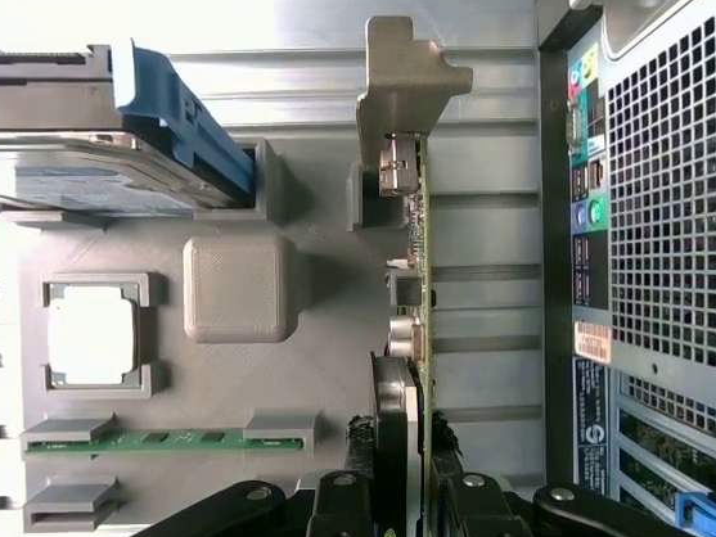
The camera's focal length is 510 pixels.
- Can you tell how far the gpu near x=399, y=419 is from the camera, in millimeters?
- 130 millimeters
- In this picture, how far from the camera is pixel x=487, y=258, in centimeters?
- 27.9 centimeters
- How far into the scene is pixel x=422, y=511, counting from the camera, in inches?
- 5.0 inches
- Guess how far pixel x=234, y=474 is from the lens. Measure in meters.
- 0.271 meters
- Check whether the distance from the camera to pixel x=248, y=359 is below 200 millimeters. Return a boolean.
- false
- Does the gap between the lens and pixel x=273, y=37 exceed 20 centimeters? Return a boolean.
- true
